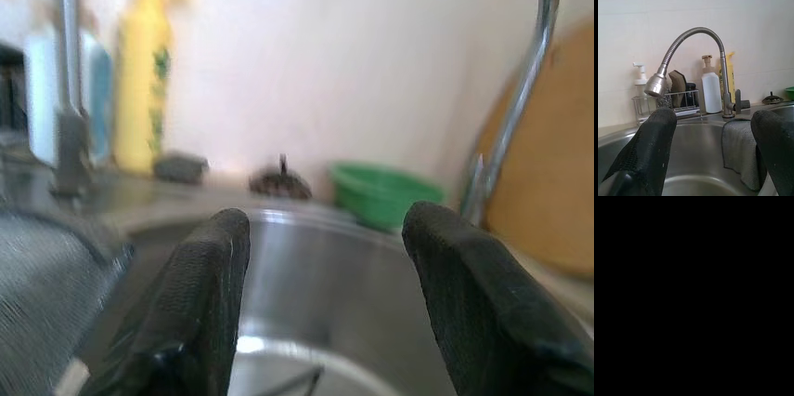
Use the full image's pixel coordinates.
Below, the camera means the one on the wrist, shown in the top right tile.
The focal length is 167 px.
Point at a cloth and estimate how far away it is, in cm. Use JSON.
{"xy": [739, 151], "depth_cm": 37.1}
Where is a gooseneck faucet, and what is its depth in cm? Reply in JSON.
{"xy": [693, 31], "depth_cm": 42.1}
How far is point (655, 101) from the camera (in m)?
0.49
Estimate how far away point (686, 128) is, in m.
0.44
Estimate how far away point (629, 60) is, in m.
0.52
